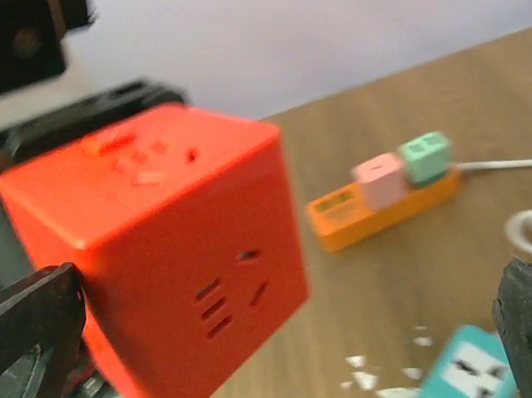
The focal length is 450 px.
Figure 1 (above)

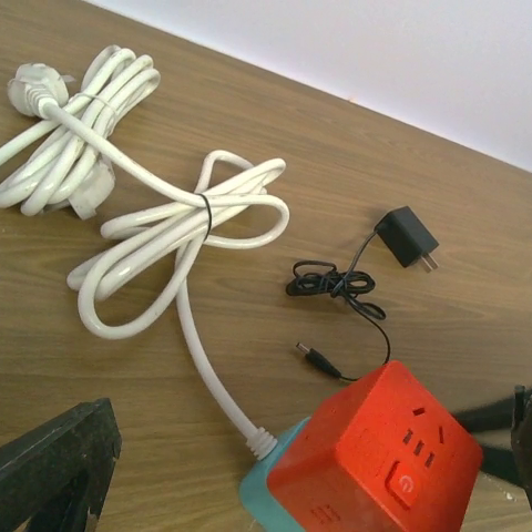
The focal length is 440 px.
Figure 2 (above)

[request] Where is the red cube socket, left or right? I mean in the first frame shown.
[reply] left
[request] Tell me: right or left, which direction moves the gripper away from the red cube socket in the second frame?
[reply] left
